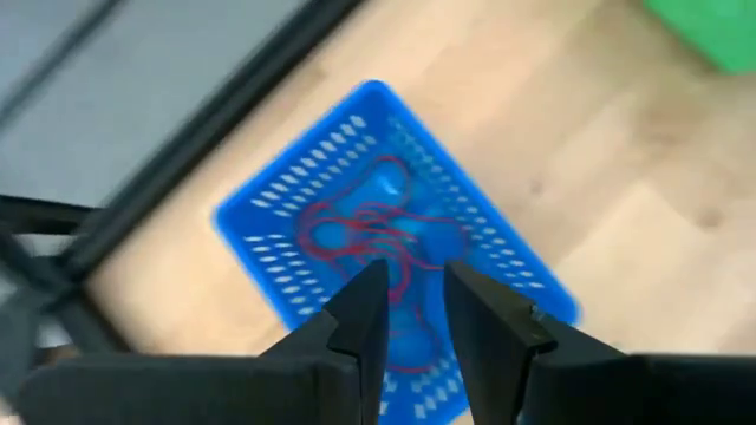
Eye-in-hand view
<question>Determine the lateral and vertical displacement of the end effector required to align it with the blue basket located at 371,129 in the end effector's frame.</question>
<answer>Left by 0.6 inches, then up by 1.1 inches.</answer>
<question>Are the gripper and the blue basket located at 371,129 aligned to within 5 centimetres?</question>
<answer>Yes.</answer>
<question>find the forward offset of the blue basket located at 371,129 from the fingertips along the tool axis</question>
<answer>5.0 inches.</answer>
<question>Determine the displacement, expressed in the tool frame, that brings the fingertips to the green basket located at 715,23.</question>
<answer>Right by 6.6 inches, then up by 3.3 inches, then forward by 5.1 inches.</answer>
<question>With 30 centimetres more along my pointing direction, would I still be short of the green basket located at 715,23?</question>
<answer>No.</answer>
